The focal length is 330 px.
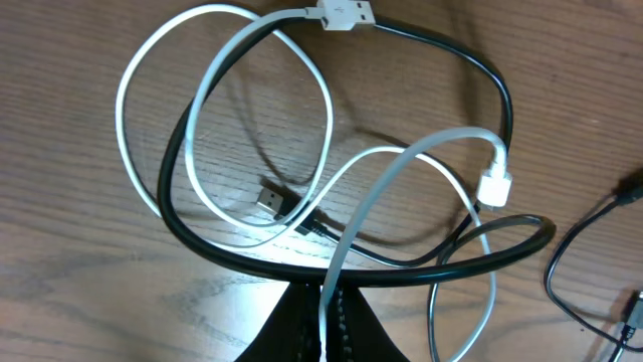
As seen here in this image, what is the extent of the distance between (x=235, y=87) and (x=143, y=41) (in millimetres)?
46

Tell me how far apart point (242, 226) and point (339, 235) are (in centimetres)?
5.6

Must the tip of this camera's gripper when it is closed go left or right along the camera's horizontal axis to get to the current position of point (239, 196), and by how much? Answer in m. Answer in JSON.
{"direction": "left", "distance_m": 0.046}

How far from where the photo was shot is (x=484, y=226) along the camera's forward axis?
199 millimetres

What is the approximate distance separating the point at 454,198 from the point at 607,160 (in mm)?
94

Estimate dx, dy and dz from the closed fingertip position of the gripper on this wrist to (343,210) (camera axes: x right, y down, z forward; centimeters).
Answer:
(1.2, -1.7, 9.5)

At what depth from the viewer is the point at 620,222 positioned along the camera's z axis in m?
0.209

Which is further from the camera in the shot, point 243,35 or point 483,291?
point 483,291

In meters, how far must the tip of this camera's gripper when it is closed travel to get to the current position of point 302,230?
0.096

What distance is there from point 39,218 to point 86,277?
42mm

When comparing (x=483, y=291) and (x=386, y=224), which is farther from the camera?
(x=483, y=291)

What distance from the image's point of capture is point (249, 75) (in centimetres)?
16.1

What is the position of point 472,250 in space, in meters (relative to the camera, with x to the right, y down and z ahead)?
(0.094, 0.044, 0.207)

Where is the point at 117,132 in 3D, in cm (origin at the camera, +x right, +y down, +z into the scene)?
(-10.6, -2.5, 16.5)

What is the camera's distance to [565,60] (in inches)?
6.72

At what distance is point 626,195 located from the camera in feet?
0.656

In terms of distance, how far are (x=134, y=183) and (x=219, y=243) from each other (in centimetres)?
5.7

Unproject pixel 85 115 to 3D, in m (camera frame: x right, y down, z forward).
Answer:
(-0.119, -0.033, 0.162)

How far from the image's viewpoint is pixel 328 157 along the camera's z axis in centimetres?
17.9

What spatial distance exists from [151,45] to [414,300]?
21.2 centimetres

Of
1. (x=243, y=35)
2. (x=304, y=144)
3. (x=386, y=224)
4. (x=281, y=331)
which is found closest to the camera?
(x=281, y=331)

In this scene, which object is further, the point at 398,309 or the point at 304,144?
the point at 398,309

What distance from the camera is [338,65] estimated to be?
0.163 metres

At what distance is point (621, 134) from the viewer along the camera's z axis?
7.38 inches

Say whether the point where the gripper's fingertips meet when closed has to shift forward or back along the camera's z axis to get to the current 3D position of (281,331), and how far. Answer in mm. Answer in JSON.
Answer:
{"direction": "back", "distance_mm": 31}

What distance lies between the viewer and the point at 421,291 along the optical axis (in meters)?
0.215

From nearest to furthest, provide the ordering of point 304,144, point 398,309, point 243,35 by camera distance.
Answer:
point 243,35
point 304,144
point 398,309
